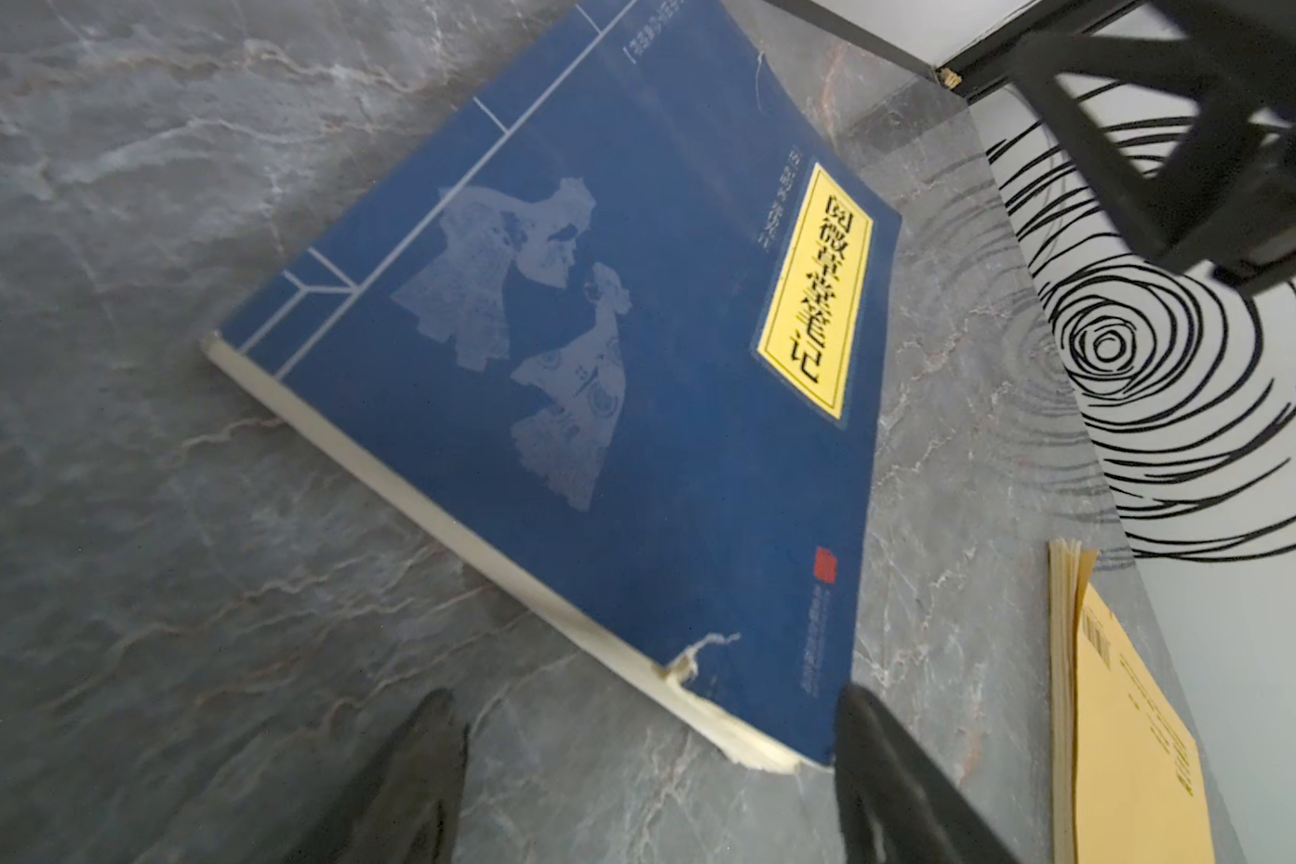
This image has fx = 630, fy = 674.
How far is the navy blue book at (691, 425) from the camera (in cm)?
14.1
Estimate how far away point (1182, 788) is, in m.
0.325
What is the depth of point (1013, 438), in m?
0.314
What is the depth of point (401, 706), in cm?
9.7
